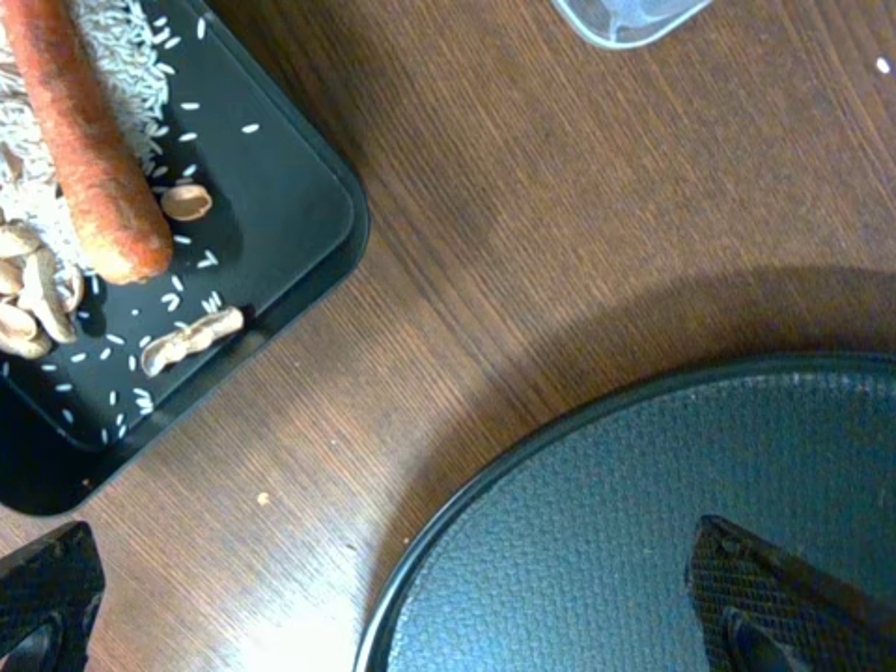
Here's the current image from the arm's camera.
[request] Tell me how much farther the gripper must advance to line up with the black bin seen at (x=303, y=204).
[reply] 16.6cm.
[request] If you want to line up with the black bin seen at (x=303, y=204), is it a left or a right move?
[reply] Left.
